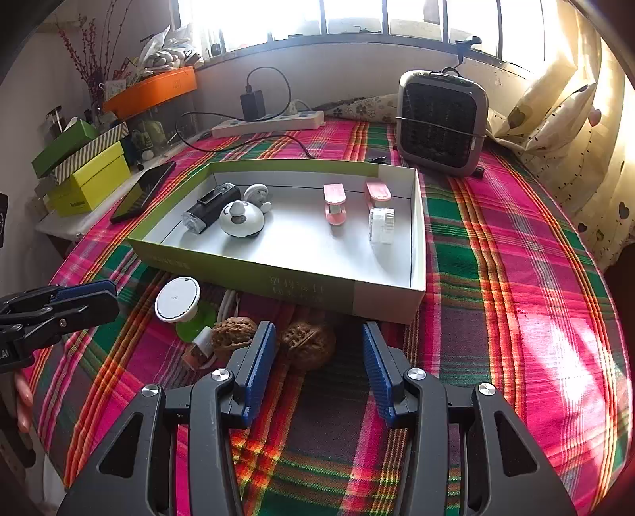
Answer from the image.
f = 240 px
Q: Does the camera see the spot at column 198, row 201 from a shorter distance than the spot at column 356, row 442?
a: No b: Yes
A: a
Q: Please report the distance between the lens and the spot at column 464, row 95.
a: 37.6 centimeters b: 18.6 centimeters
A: b
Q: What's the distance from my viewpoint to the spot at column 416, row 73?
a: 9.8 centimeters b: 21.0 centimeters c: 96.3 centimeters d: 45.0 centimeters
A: b
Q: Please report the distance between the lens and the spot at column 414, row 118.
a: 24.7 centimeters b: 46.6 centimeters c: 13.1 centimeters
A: a
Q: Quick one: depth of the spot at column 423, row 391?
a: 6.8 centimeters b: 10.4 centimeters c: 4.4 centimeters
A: a
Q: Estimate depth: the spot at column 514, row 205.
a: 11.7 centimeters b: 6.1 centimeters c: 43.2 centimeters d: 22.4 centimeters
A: d
